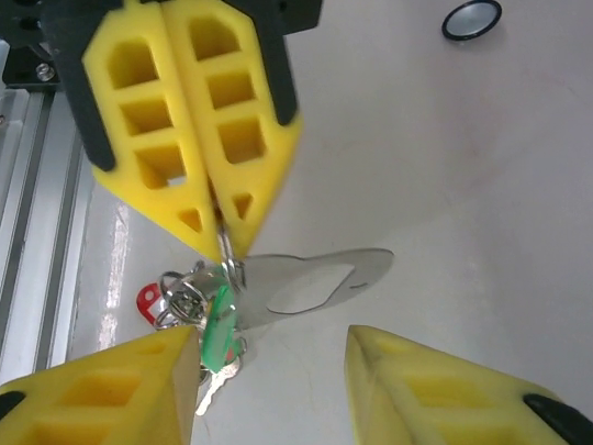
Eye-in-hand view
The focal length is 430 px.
The arm sets a ruler down so it separates the blue-tubed stethoscope located at [478, 17] from the key located at [236, 364]. Which side of the ruler is the key located at [236, 364] on in the image, right or left?
Options: right | left
left
To widen the gap between the blue-tubed stethoscope located at [478, 17] and the key located at [236, 364] by moving only the key located at [236, 364], should it be shoved left or right in the image?
Options: right | left
left
Which is safer from a crop that removes the top part of the photo, the key located at [236, 364] or the blue-tubed stethoscope located at [478, 17]?
Options: the key | the blue-tubed stethoscope
the key
